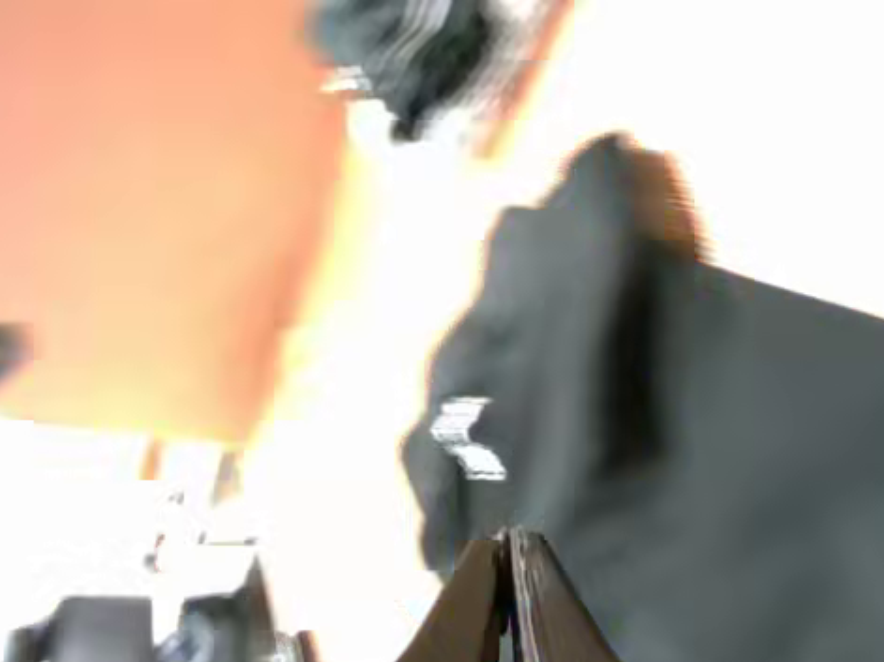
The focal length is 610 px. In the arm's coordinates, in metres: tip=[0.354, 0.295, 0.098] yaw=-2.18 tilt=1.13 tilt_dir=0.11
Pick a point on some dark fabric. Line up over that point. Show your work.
Dark fabric: pixel (811, 486)
Spot straight below the gripper: (846, 551)
Offset right in the image ≈ -0.004 m
Offset up in the image ≈ 0.017 m
Image right, in the arm's axes = (cos(yaw), sin(yaw)) = (cos(-2.18), sin(-2.18)) = (-0.572, -0.820)
Image up, in the arm's axes = (-sin(yaw), cos(yaw)) = (0.820, -0.572)
Move = offset right × image right + offset up × image up = -0.004 × (-0.572, -0.820) + 0.017 × (0.820, -0.572) = (0.016, -0.006) m
New position = tip + move = (0.354, 0.295) + (0.016, -0.006) = (0.370, 0.289) m
Distance to move = √(0.016² + (-0.006)²) = 0.017 m
Lined up before moving (within 0.02 m)? 0.017 < 0.02, so yes
